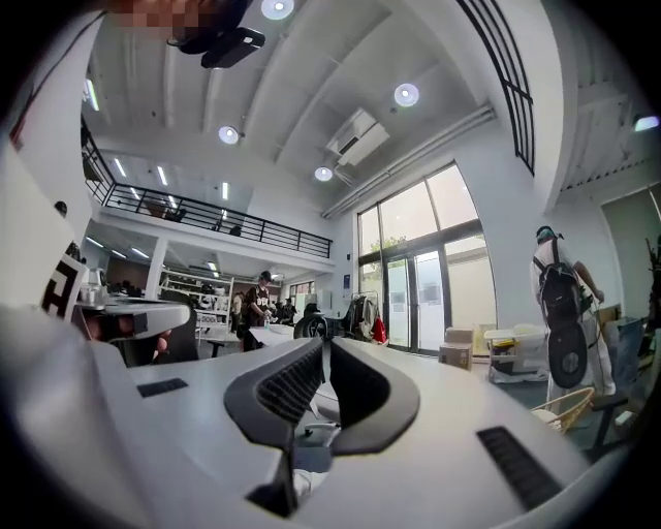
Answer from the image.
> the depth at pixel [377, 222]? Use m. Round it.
Roughly 4.92 m
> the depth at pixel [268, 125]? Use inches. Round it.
Roughly 151 in
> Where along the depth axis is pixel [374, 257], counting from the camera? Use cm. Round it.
Roughly 475 cm
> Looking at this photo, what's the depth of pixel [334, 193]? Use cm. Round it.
Roughly 659 cm
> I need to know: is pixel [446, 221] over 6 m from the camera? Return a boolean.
False
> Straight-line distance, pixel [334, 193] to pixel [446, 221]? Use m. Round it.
Roughly 4.81 m
